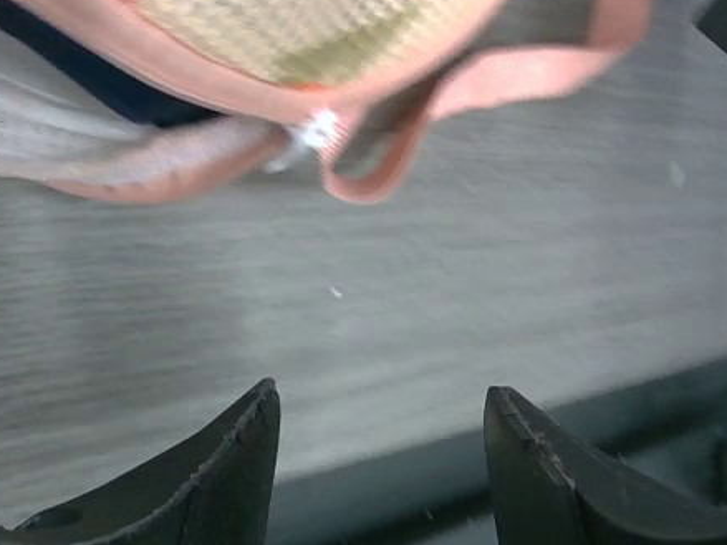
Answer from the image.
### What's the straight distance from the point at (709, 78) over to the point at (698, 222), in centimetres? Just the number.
7.0

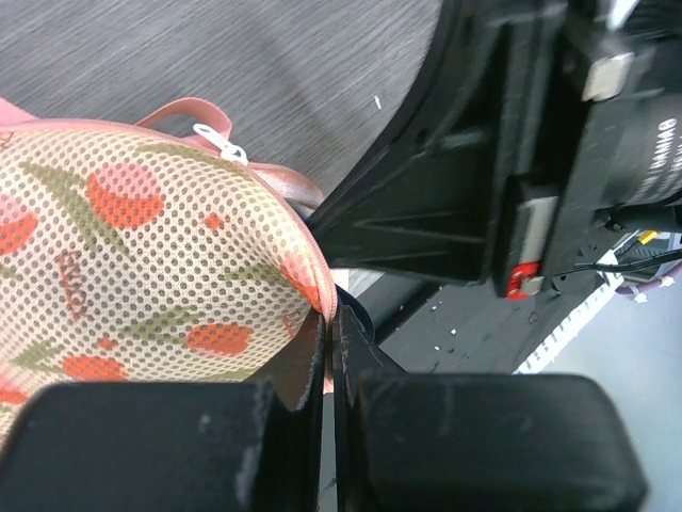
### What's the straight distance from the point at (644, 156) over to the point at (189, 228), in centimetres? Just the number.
13.9

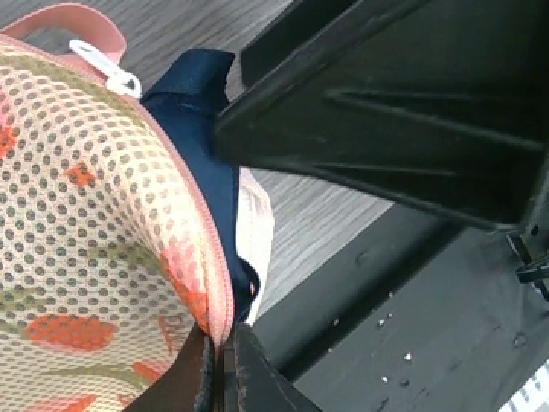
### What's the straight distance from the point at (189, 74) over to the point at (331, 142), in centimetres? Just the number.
4.2

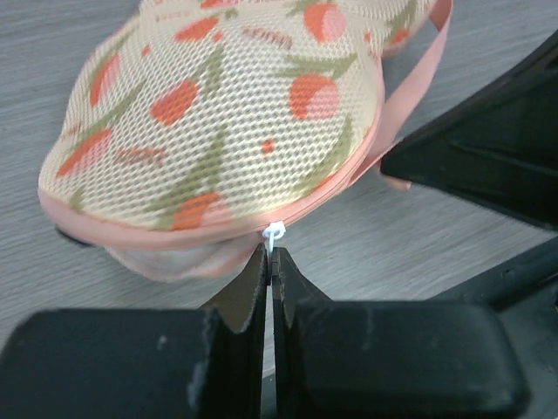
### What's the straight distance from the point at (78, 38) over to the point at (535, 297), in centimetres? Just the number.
42.0

